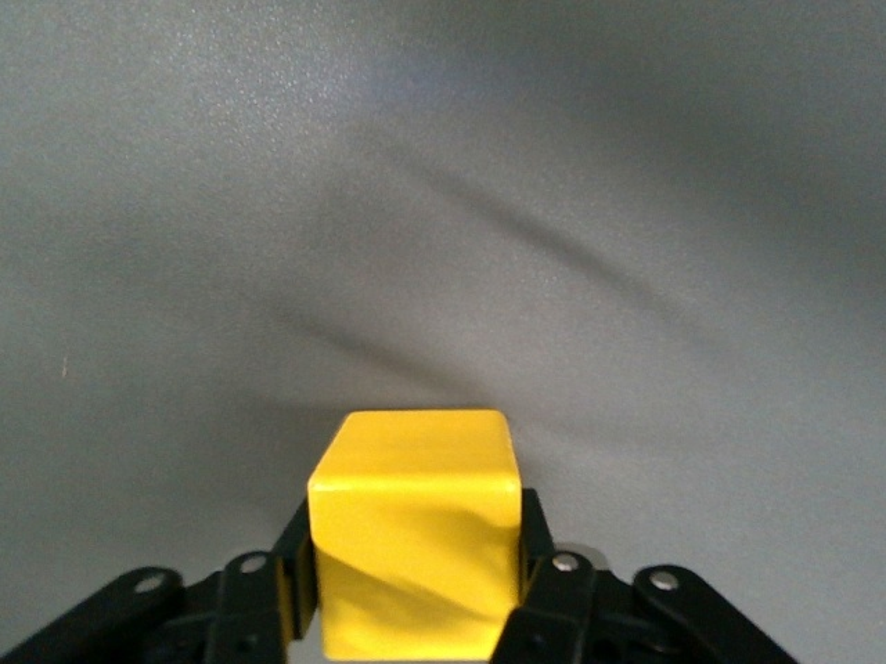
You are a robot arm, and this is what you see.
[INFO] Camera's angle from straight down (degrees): 10
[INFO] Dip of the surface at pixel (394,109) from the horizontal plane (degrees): 0
